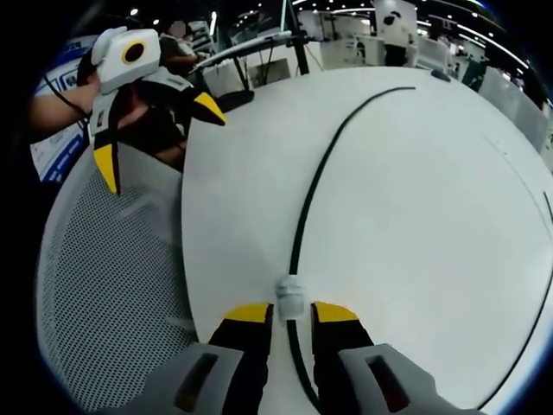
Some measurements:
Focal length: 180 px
<question>Who's farther from the camera here, pixel 348,124 or pixel 262,263? Use a full sentence.</question>
<answer>Comparing pixel 262,263 and pixel 348,124, the more distant object is pixel 348,124.</answer>
<question>the depth at pixel 229,220? Report lengths in m. Use a full sentence.</question>
<answer>In camera coordinates, pixel 229,220 has a depth of 0.188 m.</answer>
<question>Estimate the distance from the camera to pixel 271,188. Report lengths in m. Use a full sentence.</question>
<answer>From where the picture was taken, pixel 271,188 is about 0.199 m away.</answer>
<question>Say the depth of pixel 256,102. Report lengths in m. Use a full sentence.</question>
<answer>The picture puts pixel 256,102 at a depth of 0.359 m.</answer>
<question>What depth does the camera see pixel 365,146 at? Report lengths in m. Use a full sentence.</question>
<answer>Seen from the camera, pixel 365,146 lies at a depth of 0.208 m.</answer>
